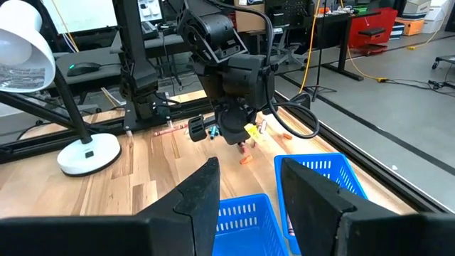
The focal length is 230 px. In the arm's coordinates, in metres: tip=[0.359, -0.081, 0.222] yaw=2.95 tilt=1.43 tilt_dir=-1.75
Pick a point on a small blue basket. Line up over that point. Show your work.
Small blue basket: at (329, 163)
Where the gripper would land: below the picture
Error right in the picture ≈ 0.133 m
Error up in the picture ≈ 0.220 m
Picture right, in the arm's axes = (cos(yaw), sin(yaw)) = (cos(2.95), sin(2.95)) = (-0.982, 0.190)
Picture up, in the arm's axes = (-sin(yaw), cos(yaw)) = (-0.190, -0.982)
Move = error right × picture right + error up × picture up = 0.133 × (-0.982, 0.190) + 0.220 × (-0.190, -0.982) = (-0.172, -0.191) m
New position = tip + move = (0.359, -0.081) + (-0.172, -0.191) = (0.187, -0.272) m
Distance to move = √((-0.172)² + (-0.191)²) = 0.257 m
Lined up to begin with (within 0.02 m)? 0.257 ≥ 0.02, so no
